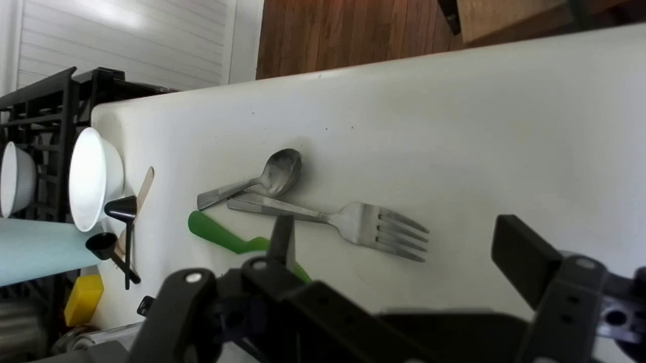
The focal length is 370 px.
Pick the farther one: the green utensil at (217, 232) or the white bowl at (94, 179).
the white bowl

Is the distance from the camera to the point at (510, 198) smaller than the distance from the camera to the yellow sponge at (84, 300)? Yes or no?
yes

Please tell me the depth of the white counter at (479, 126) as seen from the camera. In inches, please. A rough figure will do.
7 in

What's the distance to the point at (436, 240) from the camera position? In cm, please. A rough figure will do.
20 cm

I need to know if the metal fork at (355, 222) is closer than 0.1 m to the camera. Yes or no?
no

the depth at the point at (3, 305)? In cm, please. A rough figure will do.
57 cm

